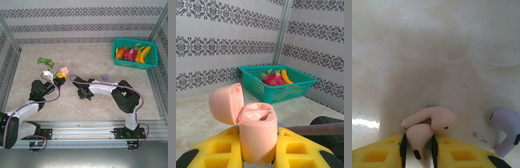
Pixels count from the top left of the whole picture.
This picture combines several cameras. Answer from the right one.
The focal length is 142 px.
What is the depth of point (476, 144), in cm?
9.2
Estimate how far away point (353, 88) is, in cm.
8.7
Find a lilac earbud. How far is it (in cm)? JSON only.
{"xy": [506, 127], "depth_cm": 7.8}
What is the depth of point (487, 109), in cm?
8.6
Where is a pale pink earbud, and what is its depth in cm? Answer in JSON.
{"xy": [419, 138], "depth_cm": 8.3}
